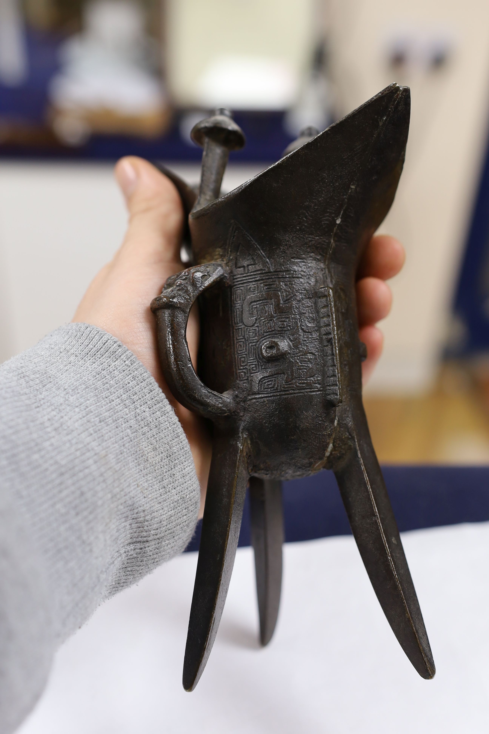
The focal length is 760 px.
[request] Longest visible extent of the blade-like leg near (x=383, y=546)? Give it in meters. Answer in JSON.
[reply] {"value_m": 0.093}
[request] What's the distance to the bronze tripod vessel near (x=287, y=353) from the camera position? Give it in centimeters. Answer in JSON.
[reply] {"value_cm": 25.7}
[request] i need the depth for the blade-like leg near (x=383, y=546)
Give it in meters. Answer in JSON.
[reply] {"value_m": 0.255}
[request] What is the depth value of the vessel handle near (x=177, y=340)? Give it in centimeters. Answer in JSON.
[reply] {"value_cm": 25.8}
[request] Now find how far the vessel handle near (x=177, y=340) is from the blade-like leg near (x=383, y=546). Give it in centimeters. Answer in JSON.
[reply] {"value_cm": 9.7}
